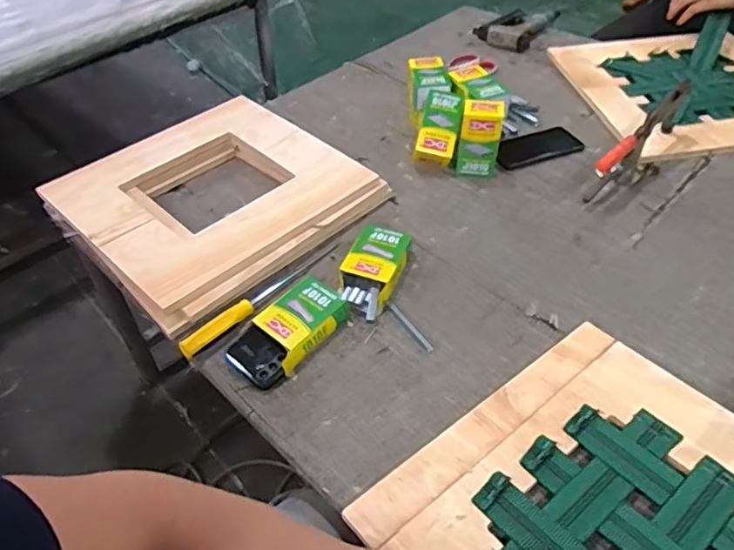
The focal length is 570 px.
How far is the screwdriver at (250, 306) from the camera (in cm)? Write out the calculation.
Opposite edges: (183, 357), (337, 243)
True size across the line of sight ≈ 27.4 cm
Apparent size = √((337 − 183)² + (357 − 243)²) = 192 px
Depth = focal length × true size / apparent size = 570 × 27.4 / 192 = 81.3 cm
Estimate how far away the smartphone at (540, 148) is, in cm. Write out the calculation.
Opposite edges: (496, 162), (580, 140)
True size across the line of sight ≈ 16.0 cm
Apparent size = √((580 − 496)² + (162 − 140)²) = 87 px
Depth = focal length × true size / apparent size = 570 × 16.0 / 87 = 104.8 cm
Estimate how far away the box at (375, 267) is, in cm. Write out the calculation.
Opposite edges: (409, 234), (365, 319)
True size across the line of sight ≈ 14.1 cm
Apparent size = √((409 − 365)² + (319 − 234)²) = 96 px
Depth = focal length × true size / apparent size = 570 × 14.1 / 96 = 83.7 cm
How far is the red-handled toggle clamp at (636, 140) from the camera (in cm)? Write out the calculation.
Opposite edges: (581, 199), (688, 98)
True size across the line of sight ≈ 24.5 cm
Apparent size = √((688 − 581)² + (199 − 98)²) = 147 px
Depth = focal length × true size / apparent size = 570 × 24.5 / 147 = 95.0 cm
